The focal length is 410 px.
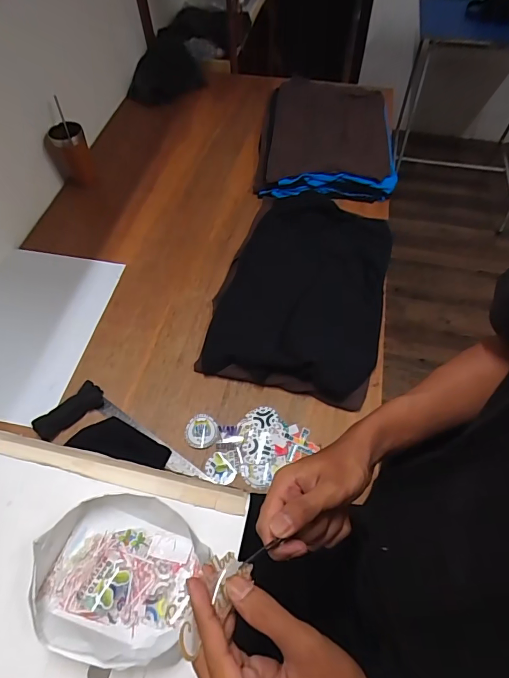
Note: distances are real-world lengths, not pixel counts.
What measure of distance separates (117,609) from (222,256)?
746 mm

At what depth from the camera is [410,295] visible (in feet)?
6.330

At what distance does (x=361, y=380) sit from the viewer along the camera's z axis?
80.3 cm

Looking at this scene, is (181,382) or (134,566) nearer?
(134,566)

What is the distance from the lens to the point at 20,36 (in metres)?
0.901

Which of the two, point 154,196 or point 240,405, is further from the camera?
point 154,196

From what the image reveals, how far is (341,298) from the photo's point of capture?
92.4 centimetres

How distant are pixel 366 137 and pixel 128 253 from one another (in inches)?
42.16

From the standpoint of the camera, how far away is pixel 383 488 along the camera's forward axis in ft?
1.492

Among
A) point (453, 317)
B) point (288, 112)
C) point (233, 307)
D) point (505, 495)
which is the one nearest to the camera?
point (505, 495)

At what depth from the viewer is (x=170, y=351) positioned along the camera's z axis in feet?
2.757

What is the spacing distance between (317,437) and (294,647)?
0.500 meters

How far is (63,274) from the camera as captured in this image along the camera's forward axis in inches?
38.48

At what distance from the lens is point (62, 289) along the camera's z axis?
0.998 metres

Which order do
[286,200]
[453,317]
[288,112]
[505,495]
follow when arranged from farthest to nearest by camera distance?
[453,317] > [288,112] > [286,200] > [505,495]

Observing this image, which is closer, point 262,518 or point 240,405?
point 262,518

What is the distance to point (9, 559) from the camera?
496 mm

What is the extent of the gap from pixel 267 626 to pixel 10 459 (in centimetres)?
44.6

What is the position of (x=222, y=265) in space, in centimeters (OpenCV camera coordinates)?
(-7.7, -17.7, 97.4)

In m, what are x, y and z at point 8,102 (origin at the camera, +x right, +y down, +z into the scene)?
(-0.611, -0.587, 1.006)

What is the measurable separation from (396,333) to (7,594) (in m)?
1.673

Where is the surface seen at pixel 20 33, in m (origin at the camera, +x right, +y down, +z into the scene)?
(-0.515, -0.673, 0.892)

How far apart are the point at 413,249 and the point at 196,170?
4.397ft
